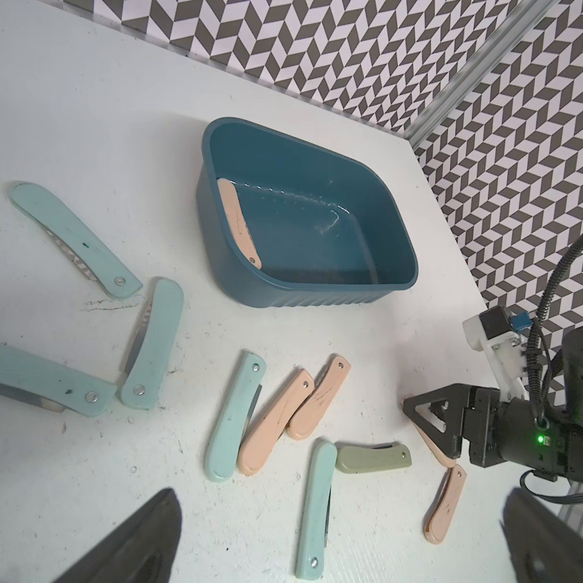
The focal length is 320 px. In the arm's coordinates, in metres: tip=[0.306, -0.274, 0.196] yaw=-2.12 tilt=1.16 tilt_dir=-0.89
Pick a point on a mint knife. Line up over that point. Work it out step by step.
Mint knife: at (316, 509)
Spot straight below the gripper: (167, 518)
Offset right in the image ≈ 0.117 m
Offset up in the image ≈ 0.008 m
Image right, in the arm's axes = (cos(yaw), sin(yaw)) = (cos(-2.12), sin(-2.12)) = (-0.522, -0.853)
Image up, in the arm's axes = (-sin(yaw), cos(yaw)) = (0.853, -0.522)
Move = offset right × image right + offset up × image up = 0.117 × (-0.522, -0.853) + 0.008 × (0.853, -0.522) = (-0.054, -0.104) m
Goal = tip + move = (0.306, -0.274) + (-0.054, -0.104) = (0.252, -0.378) m
Length of the move = √((-0.054)² + (-0.104)²) = 0.117 m
Lined up before moving (within 0.02 m)? 0.117 ≥ 0.02, so no
